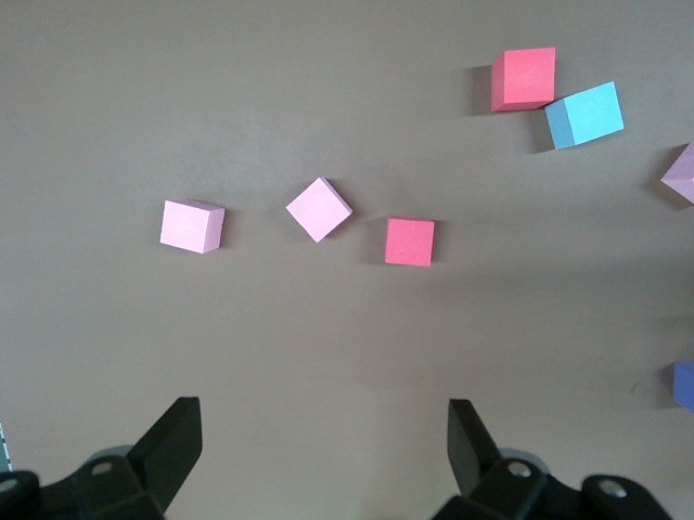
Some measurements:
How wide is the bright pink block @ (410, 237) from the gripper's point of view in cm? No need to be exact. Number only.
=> 6
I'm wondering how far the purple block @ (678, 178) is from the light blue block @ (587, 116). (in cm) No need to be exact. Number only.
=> 17
